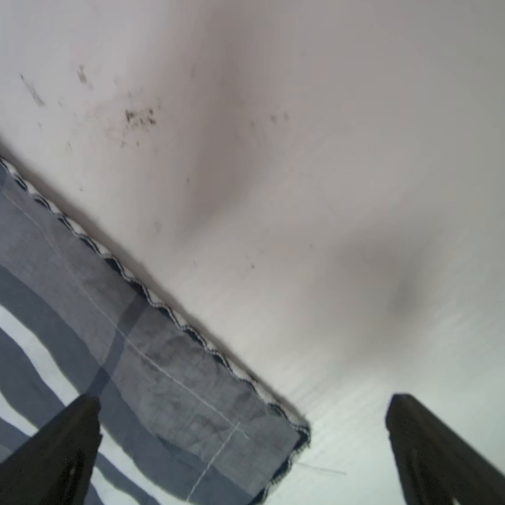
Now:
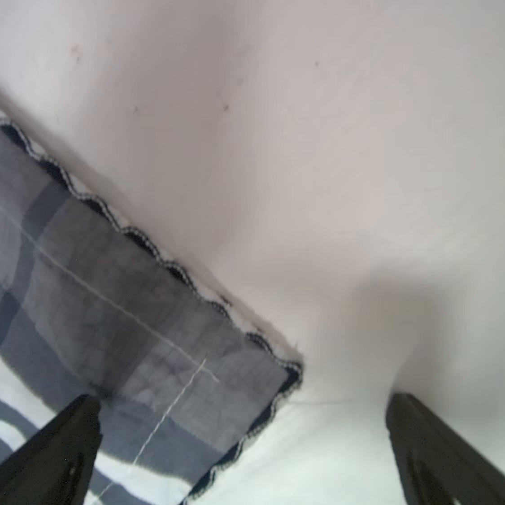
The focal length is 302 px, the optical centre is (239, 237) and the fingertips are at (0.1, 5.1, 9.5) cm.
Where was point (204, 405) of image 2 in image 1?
[239, 457]
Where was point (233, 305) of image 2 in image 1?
[259, 382]
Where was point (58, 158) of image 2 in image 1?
[141, 280]
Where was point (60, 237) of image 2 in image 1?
[142, 334]
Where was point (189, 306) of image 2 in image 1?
[227, 382]
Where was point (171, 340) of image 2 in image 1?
[214, 406]
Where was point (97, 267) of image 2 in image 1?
[165, 353]
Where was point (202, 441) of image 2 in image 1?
[237, 486]
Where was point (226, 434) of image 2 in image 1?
[255, 481]
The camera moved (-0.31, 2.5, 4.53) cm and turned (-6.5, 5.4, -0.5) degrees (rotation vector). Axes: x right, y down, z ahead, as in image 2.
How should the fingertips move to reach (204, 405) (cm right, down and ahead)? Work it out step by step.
In image 1: (239, 457)
Lens distortion: small
With the camera's turn undone = (239, 457) rotated by (6.5, -5.4, 0.5) degrees = (210, 409)
Shift in x = 210 − 204 = 6 px, too small to triangulate
Depth ≈ 10.4 cm
Right of the camera ≈ -1.2 cm
Down from the camera ≈ 5.4 cm
Offset = (right, down, depth) − fingertips = (-1.2, 5.4, 10.4) − (0.1, 5.1, 9.5) = (-1.3, 0.3, 0.9) cm
Would the fingertips close on that exact spot? maybe
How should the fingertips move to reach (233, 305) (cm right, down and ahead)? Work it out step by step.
In image 1: (259, 382)
Lens distortion: small, but non-square pixels can throw off triangulation
Depth ≈ 9.7 cm
Right of the camera ≈ -0.2 cm
Down from the camera ≈ 2.0 cm
Offset = (right, down, depth) − fingertips = (-0.2, 2.0, 9.7) − (0.1, 5.1, 9.5) = (-0.3, -3.1, 0.2) cm
Would the fingertips close on that exact spot? no
